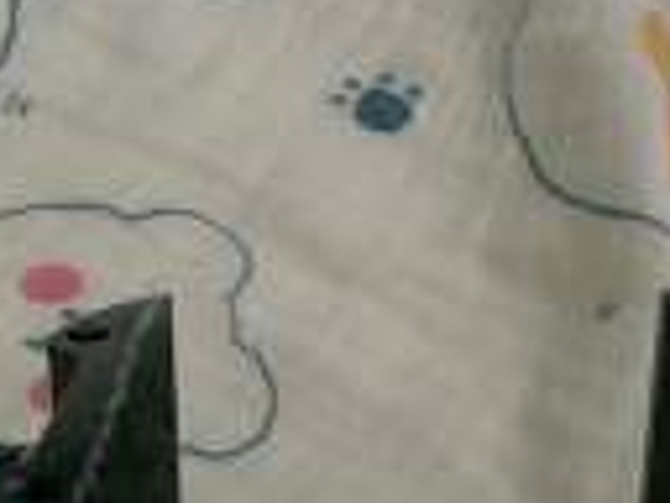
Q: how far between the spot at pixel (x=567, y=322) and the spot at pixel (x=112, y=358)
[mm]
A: around 98 millimeters
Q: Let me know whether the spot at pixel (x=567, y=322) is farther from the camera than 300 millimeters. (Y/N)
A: N
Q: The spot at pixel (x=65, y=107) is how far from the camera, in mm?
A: around 193 millimeters
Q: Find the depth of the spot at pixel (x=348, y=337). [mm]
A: around 167 millimeters
